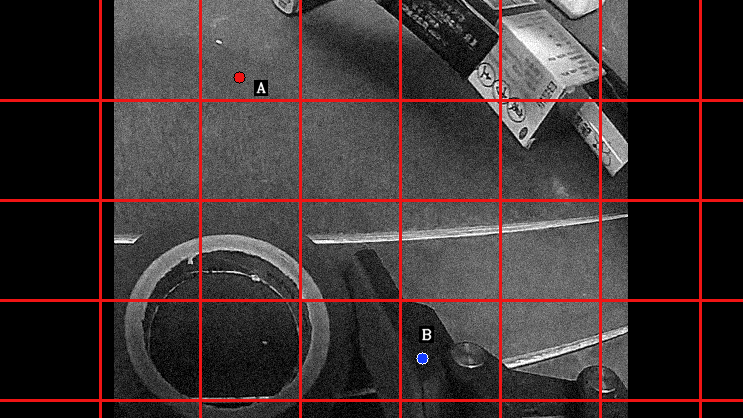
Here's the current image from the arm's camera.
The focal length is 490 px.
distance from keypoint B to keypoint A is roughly 12.3 centimetres
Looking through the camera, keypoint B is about 8.6 centimetres away.
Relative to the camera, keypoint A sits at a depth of 16.6 centimetres.
